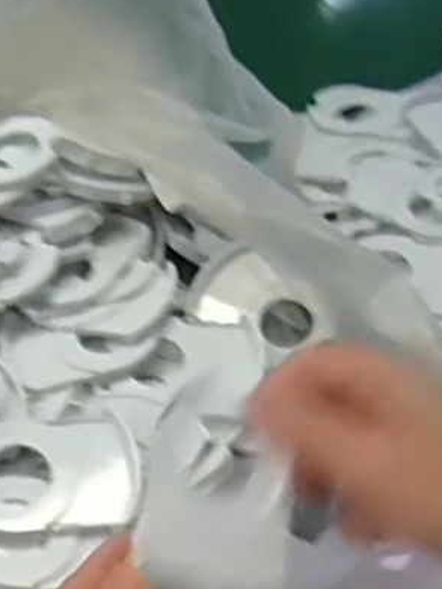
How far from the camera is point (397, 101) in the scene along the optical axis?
635mm

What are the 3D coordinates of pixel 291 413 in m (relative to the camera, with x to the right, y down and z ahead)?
(0.026, 0.043, 0.336)

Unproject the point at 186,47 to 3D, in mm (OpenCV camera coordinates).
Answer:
(-20, -138, 514)

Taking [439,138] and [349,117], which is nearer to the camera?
[439,138]

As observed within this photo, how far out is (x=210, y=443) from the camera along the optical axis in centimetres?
33.3

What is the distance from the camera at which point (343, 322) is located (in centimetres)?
47.5

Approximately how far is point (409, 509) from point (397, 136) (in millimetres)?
342

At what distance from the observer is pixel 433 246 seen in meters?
0.526

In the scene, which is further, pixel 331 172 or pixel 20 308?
pixel 331 172

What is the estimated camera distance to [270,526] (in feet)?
1.065

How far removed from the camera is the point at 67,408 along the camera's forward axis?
17.23 inches

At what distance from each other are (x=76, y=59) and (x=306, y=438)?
0.905ft

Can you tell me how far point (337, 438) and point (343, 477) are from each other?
0.014m

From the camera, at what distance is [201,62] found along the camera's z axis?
517mm

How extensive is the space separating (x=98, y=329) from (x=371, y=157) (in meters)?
0.229

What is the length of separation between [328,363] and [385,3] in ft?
5.323

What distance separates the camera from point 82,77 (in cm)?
51.1

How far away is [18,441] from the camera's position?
408 mm

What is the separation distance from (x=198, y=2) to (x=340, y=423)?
291 mm

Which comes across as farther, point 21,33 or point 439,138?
point 439,138

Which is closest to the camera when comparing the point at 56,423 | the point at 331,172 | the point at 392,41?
the point at 56,423

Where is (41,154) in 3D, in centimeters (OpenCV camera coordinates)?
(-9.4, -7.3, 47.3)

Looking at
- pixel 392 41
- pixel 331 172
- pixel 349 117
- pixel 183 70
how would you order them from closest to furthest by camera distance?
pixel 183 70, pixel 331 172, pixel 349 117, pixel 392 41
